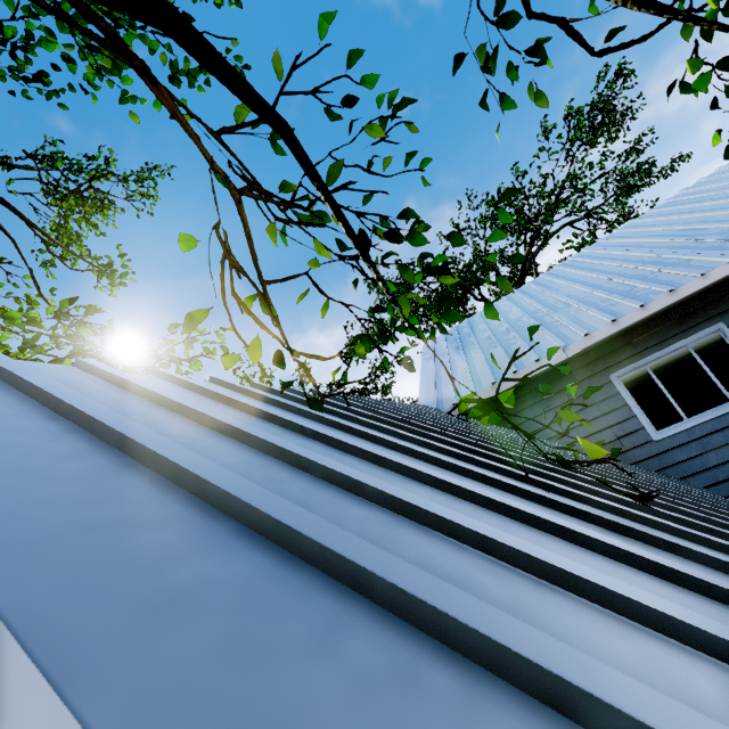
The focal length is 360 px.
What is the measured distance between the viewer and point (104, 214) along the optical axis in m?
10.4

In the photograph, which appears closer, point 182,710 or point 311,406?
point 182,710

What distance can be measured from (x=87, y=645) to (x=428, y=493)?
1206 mm

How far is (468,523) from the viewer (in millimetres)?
1096

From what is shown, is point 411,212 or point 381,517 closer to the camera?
point 381,517

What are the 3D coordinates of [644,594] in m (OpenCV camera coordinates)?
(0.71, 0.58, 0.93)

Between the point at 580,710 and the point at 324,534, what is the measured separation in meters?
0.49

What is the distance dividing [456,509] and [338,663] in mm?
936

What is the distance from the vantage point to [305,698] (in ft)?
1.47

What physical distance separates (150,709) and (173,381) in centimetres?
227

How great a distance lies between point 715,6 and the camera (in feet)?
6.67

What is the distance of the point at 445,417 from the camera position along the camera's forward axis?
19.5 feet

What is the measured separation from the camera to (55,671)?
400mm

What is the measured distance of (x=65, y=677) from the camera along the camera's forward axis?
0.40 meters

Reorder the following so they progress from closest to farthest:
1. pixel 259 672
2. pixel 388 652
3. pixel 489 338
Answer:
pixel 259 672 < pixel 388 652 < pixel 489 338

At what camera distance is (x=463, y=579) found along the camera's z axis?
0.85m

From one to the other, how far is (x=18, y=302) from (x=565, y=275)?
13847 millimetres

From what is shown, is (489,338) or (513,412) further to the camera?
(489,338)

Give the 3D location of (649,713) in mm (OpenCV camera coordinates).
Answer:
(401, 490, 512)

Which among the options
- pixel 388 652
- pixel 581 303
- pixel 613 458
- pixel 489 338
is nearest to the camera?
pixel 388 652

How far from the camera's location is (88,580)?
541 mm

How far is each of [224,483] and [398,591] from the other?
1.60 ft

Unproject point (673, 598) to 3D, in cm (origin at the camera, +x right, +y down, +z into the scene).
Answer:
(92, 69, 108)
